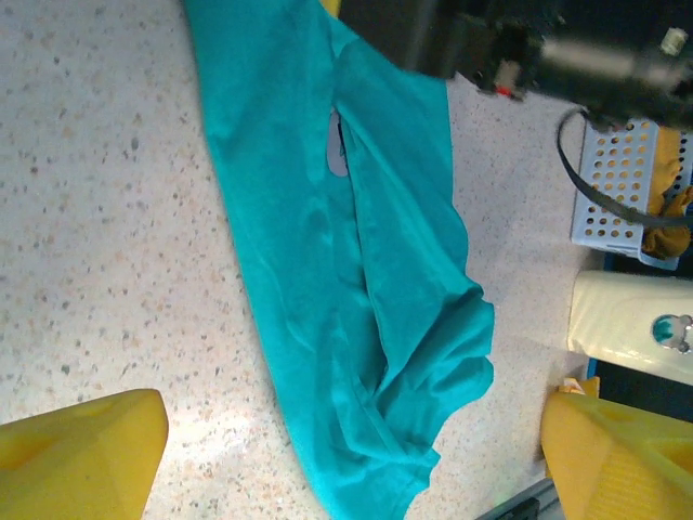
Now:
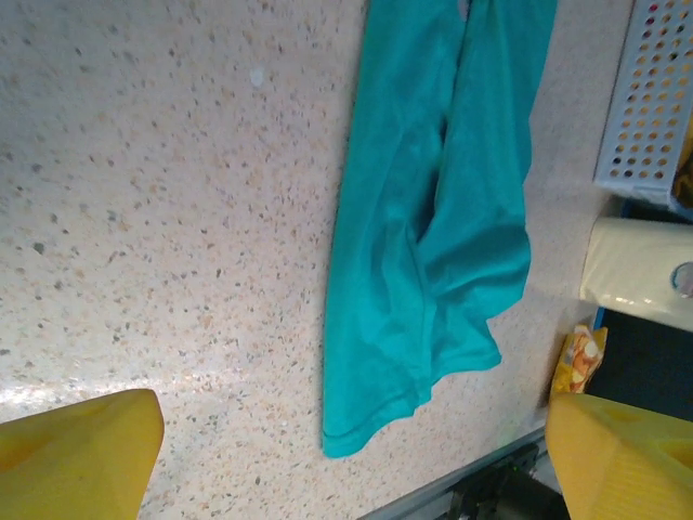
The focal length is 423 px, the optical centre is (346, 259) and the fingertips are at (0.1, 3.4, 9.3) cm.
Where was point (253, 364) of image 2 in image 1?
[250, 448]
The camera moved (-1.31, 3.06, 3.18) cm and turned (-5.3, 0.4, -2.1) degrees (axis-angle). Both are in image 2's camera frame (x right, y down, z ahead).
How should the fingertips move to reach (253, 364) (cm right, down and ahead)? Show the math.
In image 1: (250, 448)
Lens distortion: small
Without the rotation = (250, 448) rotated by (5.3, -0.4, 2.1) degrees = (244, 400)
Disparity in y = 400 - 364 = 36 px
Pixels from centre = 400 - 259 = 141 px
Depth = (focal length * move down - pixels from centre * move ahead) / disparity = (423 * 3.06 - 141 * 3.18) / 36 = (1294.38 - 448.38) / 36 = 846 / 36 = 23.5 cm
Right of the camera = (x - centre x) * depth / focal length = (253 - 346) * 23.5 / 423 = -5.2 cm
Down from the camera = (y - centre y) * depth / focal length = (364 - 259) * 23.5 / 423 = 5.8 cm
From the fingertips = (right, down, depth) - fingertips = (-5.2, 5.8, 23.5) - (0.1, 3.4, 9.3) = (-5.3, 2.4, 14.2) cm
Between the fingers? no
